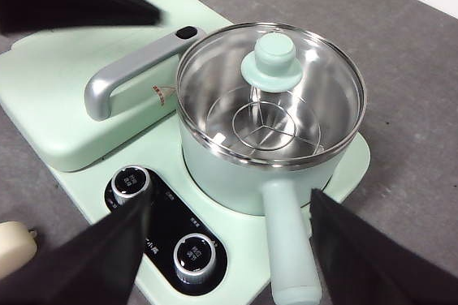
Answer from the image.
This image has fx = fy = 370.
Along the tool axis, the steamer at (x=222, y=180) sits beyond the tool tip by 15 centimetres.
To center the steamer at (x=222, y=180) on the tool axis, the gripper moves 1 centimetre to the left and 8 centimetres down.
